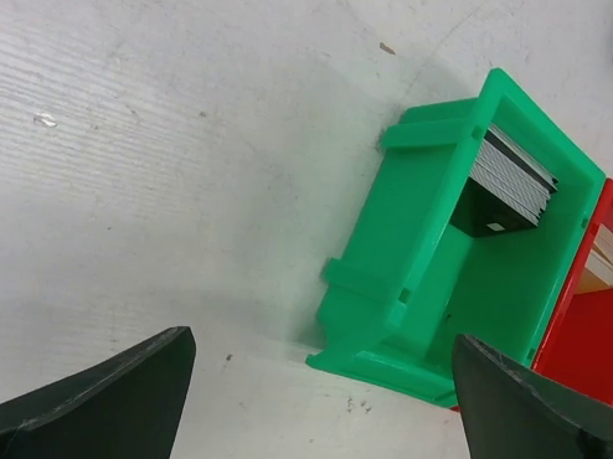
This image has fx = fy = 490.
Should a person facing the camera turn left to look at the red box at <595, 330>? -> yes
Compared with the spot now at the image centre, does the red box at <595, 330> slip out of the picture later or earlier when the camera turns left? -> earlier
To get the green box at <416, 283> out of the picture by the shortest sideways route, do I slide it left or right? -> right
